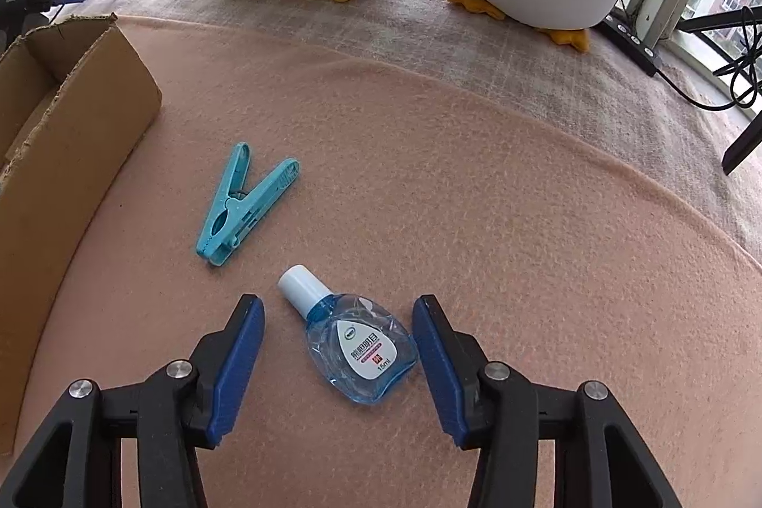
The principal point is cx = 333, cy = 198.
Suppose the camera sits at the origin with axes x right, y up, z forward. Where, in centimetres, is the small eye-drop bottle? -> (0.8, -4.2, 10.5)
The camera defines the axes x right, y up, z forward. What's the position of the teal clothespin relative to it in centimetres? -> (-3.7, 0.0, 13.5)
